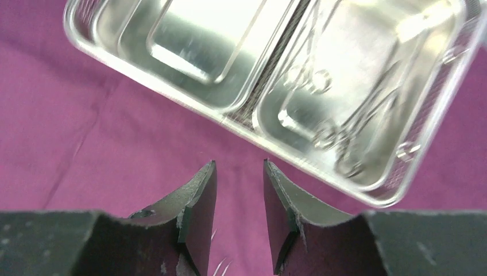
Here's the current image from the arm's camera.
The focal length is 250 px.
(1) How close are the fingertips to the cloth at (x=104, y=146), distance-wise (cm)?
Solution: 19.2 centimeters
